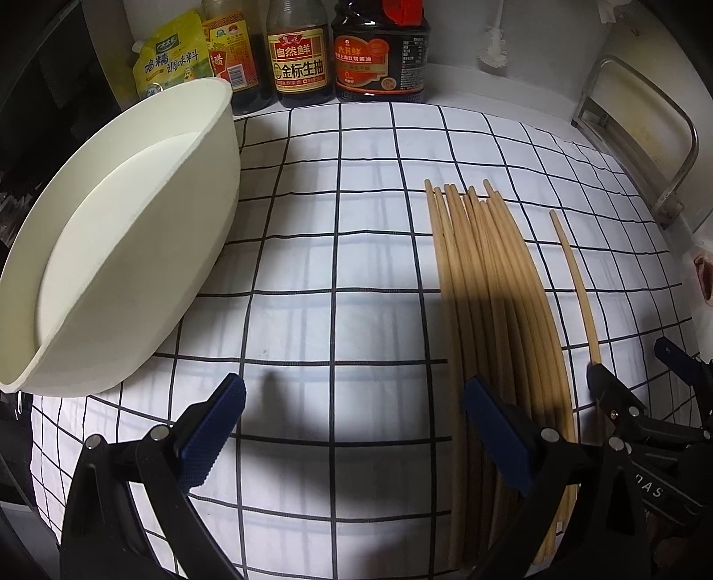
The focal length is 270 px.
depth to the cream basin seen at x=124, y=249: 0.07 m
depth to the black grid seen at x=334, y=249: 0.16 m
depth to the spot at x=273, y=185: 0.19 m
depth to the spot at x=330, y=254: 0.16 m
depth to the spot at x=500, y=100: 0.27 m
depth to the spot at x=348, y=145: 0.20 m
